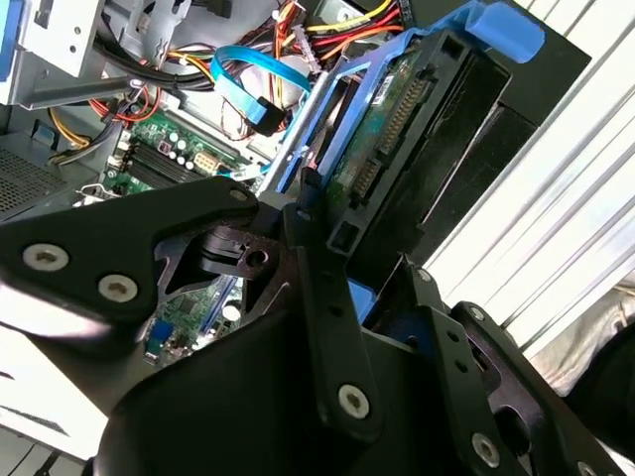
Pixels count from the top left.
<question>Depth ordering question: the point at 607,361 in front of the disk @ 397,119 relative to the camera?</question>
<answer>no</answer>
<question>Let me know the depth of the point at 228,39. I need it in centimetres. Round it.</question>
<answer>approx. 34 cm</answer>
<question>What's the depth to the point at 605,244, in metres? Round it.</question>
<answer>approx. 0.40 m</answer>
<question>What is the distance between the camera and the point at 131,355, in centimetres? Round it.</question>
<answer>approx. 7 cm</answer>
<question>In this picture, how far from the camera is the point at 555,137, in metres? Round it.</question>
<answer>approx. 0.36 m</answer>
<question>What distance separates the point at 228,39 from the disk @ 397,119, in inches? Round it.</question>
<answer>approx. 11 in</answer>
